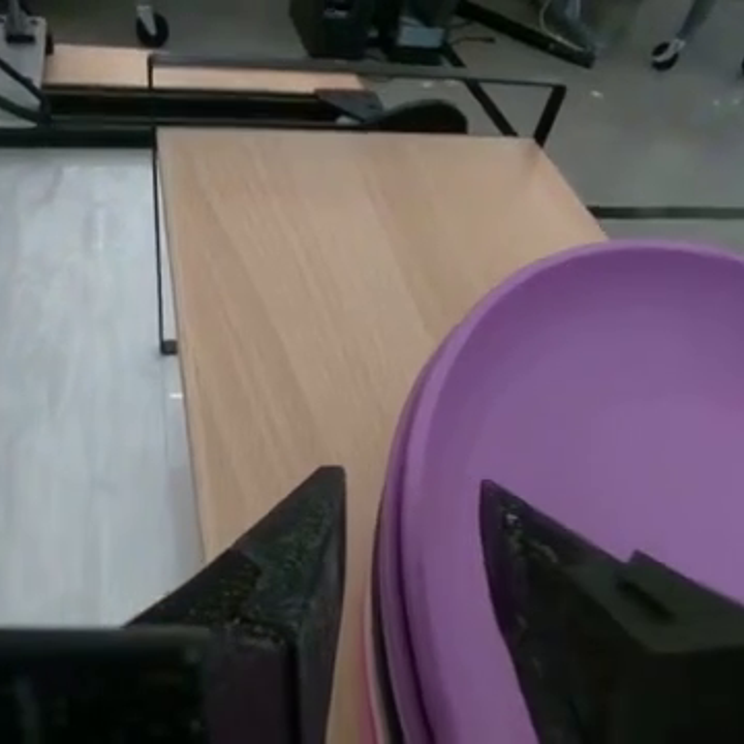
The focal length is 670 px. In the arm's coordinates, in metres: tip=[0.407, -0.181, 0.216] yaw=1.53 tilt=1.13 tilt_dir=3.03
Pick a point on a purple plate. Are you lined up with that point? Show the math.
Purple plate: pixel (740, 426)
Going straight down, the gripper lands at: (397, 500)
Offset right in the picture ≈ 0.103 m
Offset up in the picture ≈ 0.051 m
Picture right, in the arm's axes = (cos(yaw), sin(yaw)) = (cos(1.53), sin(1.53)) = (0.041, 0.999)
Picture up, in the arm's axes = (-sin(yaw), cos(yaw)) = (-0.999, 0.041)
Move = offset right × picture right + offset up × picture up = 0.103 × (0.041, 0.999) + 0.051 × (-0.999, 0.041) = (-0.047, 0.105) m
New position = tip + move = (0.407, -0.181) + (-0.047, 0.105) = (0.360, -0.076) m
Distance to move = √((-0.047)² + 0.105²) = 0.115 m
Lined up (within 0.02 m)? 0.115 ≥ 0.02, so no
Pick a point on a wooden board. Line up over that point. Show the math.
Wooden board: pixel (346, 234)
Going straight down, the gripper lands at: (397, 500)
Offset right in the picture ≈ 0.003 m
Offset up in the picture ≈ 0.166 m
Picture right, in the arm's axes = (cos(yaw), sin(yaw)) = (cos(1.53), sin(1.53)) = (0.041, 0.999)
Picture up, in the arm's axes = (-sin(yaw), cos(yaw)) = (-0.999, 0.041)
Move = offset right × picture right + offset up × picture up = 0.003 × (0.041, 0.999) + 0.166 × (-0.999, 0.041) = (-0.166, 0.010) m
New position = tip + move = (0.407, -0.181) + (-0.166, 0.010) = (0.241, -0.171) m
Distance to move = √((-0.166)² + 0.010²) = 0.166 m
Lined up already (within 0.02 m)? 0.166 ≥ 0.02, so no
